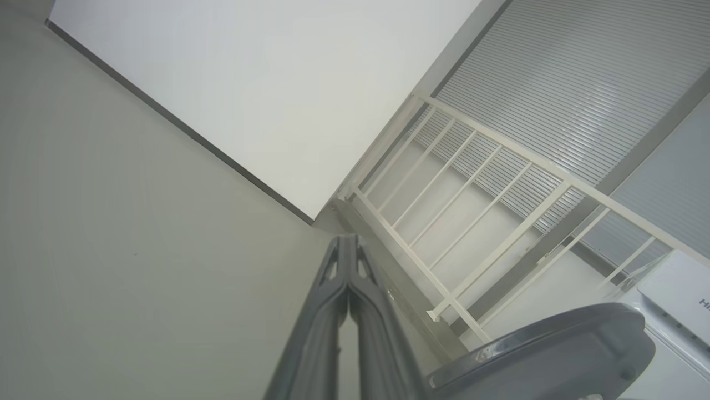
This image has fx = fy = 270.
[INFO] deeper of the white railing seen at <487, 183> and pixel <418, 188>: Pixel <418, 188>
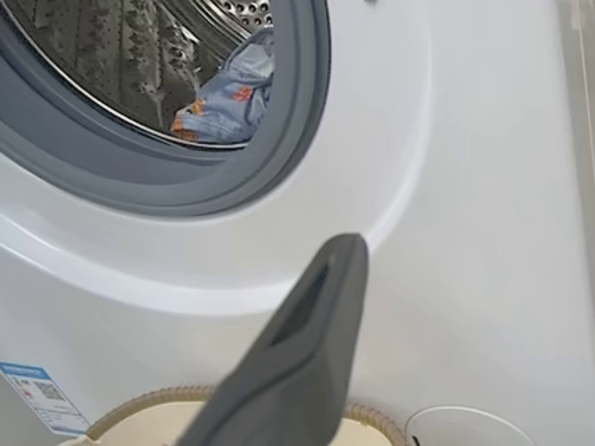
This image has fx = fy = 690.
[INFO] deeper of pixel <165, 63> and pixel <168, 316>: Pixel <165, 63>
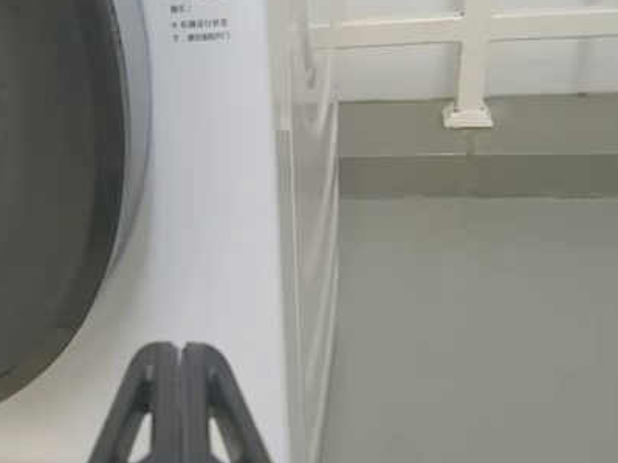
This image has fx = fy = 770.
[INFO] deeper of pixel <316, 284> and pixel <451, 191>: Pixel <451, 191>
